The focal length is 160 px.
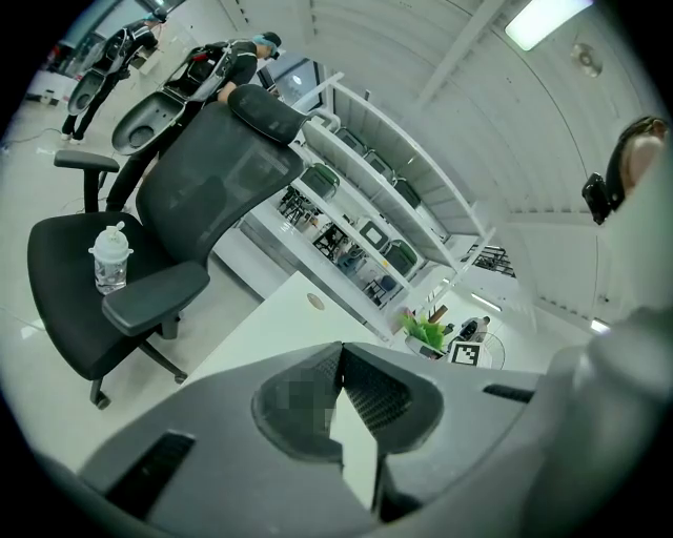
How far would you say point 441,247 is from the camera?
112.0 cm

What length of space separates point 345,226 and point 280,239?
0.474 meters

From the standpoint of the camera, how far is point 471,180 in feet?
4.951

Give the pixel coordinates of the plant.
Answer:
[425, 330]

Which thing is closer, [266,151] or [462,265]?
[266,151]

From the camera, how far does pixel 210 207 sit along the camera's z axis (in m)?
0.378

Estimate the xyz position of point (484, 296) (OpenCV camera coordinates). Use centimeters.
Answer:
(439.9, 93.8, 377.0)

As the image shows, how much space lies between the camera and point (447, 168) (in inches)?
63.91

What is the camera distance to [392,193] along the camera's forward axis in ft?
3.395

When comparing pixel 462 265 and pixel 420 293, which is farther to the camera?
pixel 420 293

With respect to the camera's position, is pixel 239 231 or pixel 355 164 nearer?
pixel 355 164

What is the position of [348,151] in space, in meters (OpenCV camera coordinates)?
(0.066, -0.806, 0.973)

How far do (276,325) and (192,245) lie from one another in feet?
1.309

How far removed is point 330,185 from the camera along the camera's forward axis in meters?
1.174

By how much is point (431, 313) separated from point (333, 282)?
165.28 inches

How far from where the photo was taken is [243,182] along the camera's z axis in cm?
40.0

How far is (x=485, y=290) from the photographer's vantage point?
12.491ft

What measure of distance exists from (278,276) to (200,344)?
996 mm
